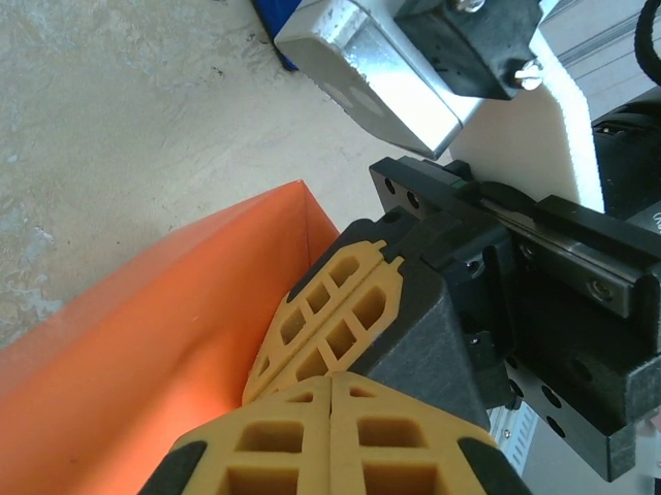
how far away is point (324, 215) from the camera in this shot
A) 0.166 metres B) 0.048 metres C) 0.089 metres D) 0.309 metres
A)
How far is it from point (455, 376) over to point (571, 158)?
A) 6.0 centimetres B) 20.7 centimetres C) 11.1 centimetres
A)
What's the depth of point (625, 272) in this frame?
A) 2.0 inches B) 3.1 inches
B)
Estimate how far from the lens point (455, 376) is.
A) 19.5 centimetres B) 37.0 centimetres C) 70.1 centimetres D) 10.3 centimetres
D)
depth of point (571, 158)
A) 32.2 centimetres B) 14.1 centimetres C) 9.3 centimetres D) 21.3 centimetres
C)
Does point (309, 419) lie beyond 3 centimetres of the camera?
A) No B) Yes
B)
